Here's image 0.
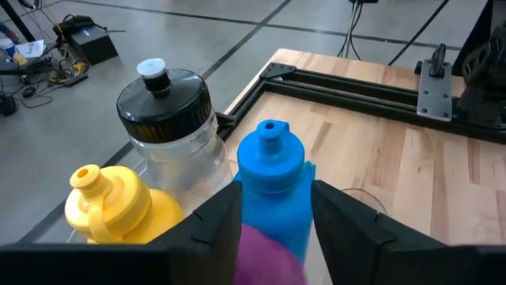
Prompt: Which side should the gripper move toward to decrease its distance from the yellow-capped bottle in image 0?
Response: left

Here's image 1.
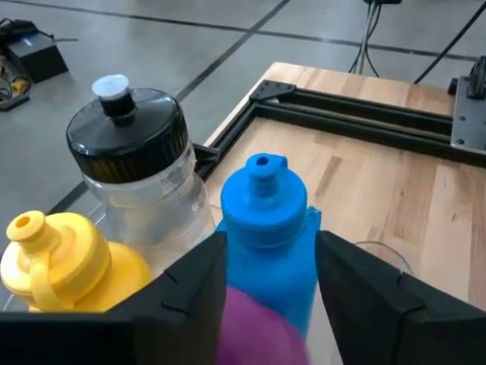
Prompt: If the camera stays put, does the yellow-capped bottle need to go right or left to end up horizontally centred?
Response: right

